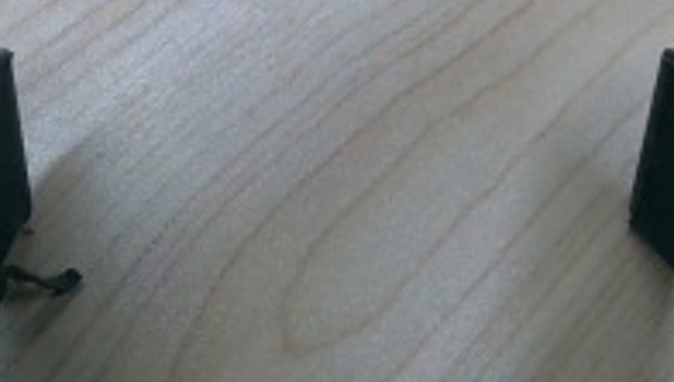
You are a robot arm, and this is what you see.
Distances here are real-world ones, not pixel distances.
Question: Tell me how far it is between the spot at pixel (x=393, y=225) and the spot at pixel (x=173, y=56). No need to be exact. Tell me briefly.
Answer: Close to 40 mm.

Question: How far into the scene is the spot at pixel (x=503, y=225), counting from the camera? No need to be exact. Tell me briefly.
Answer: Estimated at 103 mm.

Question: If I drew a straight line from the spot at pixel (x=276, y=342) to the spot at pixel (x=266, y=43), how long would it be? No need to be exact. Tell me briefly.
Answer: Somewhere around 43 mm.

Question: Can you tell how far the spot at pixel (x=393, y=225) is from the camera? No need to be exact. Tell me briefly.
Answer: It's about 102 mm away.

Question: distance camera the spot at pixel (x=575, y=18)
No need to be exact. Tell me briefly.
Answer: I'd estimate 114 mm.

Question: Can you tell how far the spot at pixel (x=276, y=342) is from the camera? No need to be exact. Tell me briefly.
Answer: Somewhere near 96 mm.

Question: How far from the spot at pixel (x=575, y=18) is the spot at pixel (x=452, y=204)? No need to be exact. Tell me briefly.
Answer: About 36 mm.

